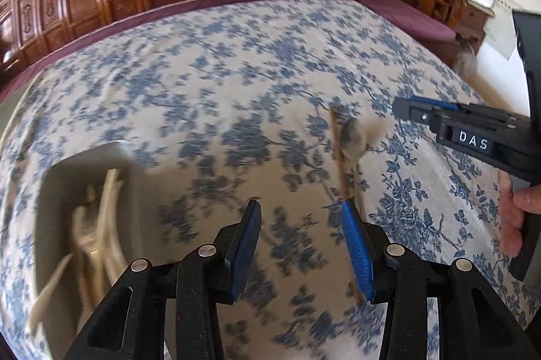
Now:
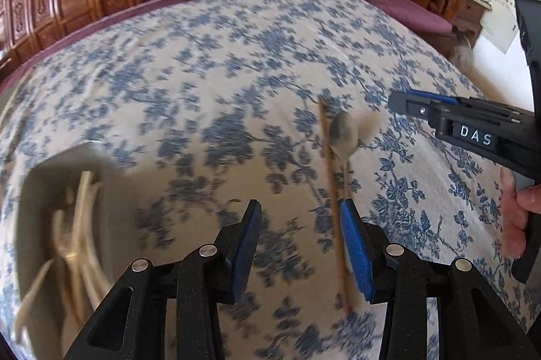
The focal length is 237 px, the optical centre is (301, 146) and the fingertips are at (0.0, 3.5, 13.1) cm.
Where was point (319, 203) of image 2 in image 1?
[331, 200]
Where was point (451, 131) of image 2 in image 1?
[451, 137]
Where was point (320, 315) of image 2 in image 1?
[333, 302]
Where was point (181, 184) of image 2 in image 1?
[203, 183]
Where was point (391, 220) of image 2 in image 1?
[396, 216]
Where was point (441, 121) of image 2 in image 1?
[441, 126]
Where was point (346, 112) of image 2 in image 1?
[355, 119]
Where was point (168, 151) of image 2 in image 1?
[189, 152]
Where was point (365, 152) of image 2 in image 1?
[372, 155]
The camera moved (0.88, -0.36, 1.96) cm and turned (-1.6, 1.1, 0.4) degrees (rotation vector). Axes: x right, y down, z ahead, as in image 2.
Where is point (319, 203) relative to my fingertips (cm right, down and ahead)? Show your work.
Same point in image 1: (331, 200)
Lens distortion: small
With the camera's turn undone = (331, 200) rotated by (1.6, -1.1, -0.4) degrees = (327, 193)
Shift in y = 193 - 203 = -10 px
Pixels from centre = 193 - 146 = 47 px
Depth = (focal length · move down - pixels from centre · move ahead) / shift = (237 · (-0.36) - 47 · 1.96) / (-10) = (-85.32 - 92.12) / (-10) = -177.44 / (-10) = 17.7 cm
Right of the camera = (x - centre x) · depth / focal length = (319 - 301) · 17.7 / 237 = 1.3 cm
Down from the camera = (y - centre y) · depth / focal length = (203 - 146) · 17.7 / 237 = 4.3 cm
From the fingertips = (right, down, depth) - fingertips = (1.3, 4.3, 17.7) - (0.0, 3.5, 13.1) = (1.3, 0.8, 4.6) cm
Between the fingers? no
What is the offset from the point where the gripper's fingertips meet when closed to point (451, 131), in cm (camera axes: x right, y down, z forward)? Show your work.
Same point in image 1: (451, 137)
Lens distortion: too large to triangulate
Depth by eye ≈ 12.5 cm
Right of the camera ≈ 9.3 cm
Down from the camera ≈ -0.9 cm
From the fingertips = (right, down, depth) - fingertips = (9.3, -0.9, 12.5) - (0.0, 3.5, 13.1) = (9.3, -4.4, -0.6) cm
Between the fingers? no
